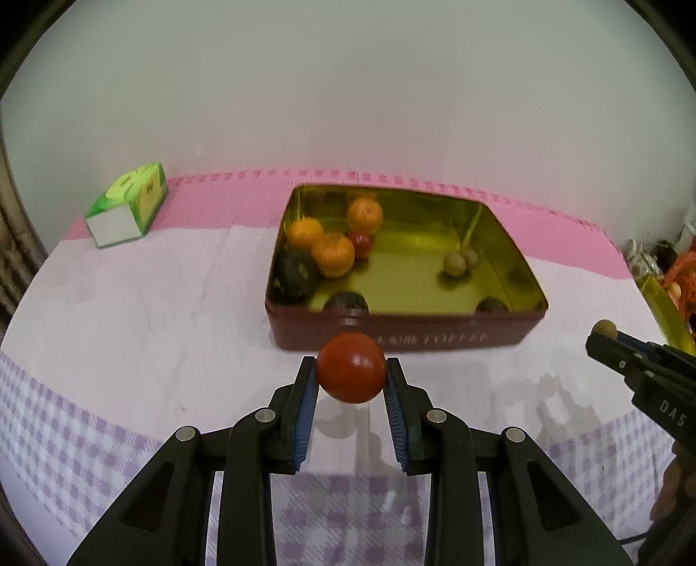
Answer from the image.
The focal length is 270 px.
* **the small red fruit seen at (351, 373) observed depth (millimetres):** 102
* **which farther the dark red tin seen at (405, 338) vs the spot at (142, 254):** spot at (142, 254)
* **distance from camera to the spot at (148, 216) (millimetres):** 290
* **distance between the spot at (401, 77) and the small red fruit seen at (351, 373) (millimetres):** 395
